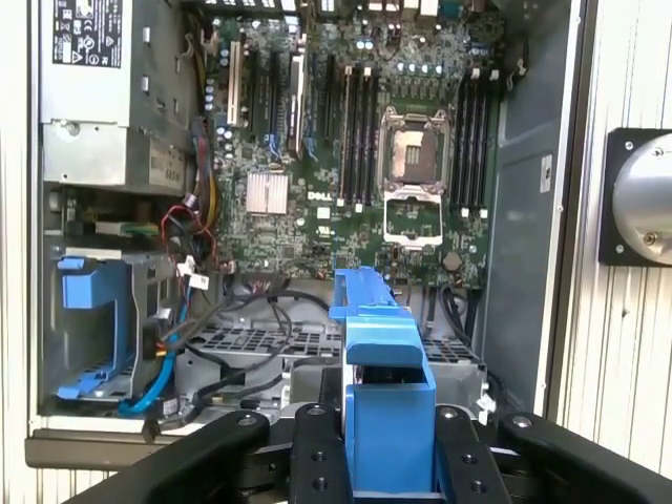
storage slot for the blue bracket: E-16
So how far away from us is the surface at (263, 278) in this picture? Give it in centimetres. Number only.
46.3

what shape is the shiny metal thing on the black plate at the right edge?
rounded, like a dome or disc

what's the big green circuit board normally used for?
connecting a computer's parts together

depth from camera for the motherboard located at (357, 159)
Give it in centimetres. Number only.
45.0

Measure the surface at (263, 278) to the motherboard located at (357, 159), straight line. Give it in centimetres. Number only.
16.9

Who is nearer to the camera, the surface at (599, 420) or the surface at (145, 370)?
surface at (145, 370)

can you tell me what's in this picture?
a robot gripper is holding a blue plastic part over an open computer case with its circuit board and cables showing.

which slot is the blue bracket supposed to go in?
it should go in slot E-16.

